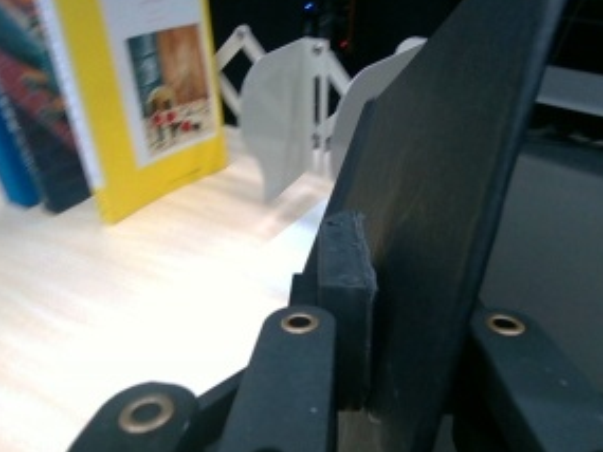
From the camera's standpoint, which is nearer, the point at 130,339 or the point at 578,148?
the point at 130,339

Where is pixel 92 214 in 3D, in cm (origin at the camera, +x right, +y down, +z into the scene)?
(-19.7, -1.1, 44.7)

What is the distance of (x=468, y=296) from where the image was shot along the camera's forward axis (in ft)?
0.201

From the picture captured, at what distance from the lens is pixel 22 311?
0.347 m

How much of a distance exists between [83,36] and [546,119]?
2.189m

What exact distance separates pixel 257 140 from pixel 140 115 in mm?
114

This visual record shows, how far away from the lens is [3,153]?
420mm

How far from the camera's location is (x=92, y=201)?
464 millimetres

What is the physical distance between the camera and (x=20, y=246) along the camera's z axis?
0.408 metres

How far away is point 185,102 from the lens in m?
0.447

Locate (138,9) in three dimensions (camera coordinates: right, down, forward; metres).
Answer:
(-0.131, -0.175, 0.377)

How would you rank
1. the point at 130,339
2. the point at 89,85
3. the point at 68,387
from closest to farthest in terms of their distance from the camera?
the point at 68,387 → the point at 130,339 → the point at 89,85

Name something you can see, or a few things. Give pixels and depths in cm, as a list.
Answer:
- dark cover [436,191]: 7.9 cm

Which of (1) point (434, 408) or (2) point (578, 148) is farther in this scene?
(2) point (578, 148)

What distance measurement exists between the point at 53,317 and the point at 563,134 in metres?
2.252

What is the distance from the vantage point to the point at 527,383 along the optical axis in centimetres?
5.8

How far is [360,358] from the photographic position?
0.280 ft

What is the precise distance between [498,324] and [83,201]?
463 millimetres
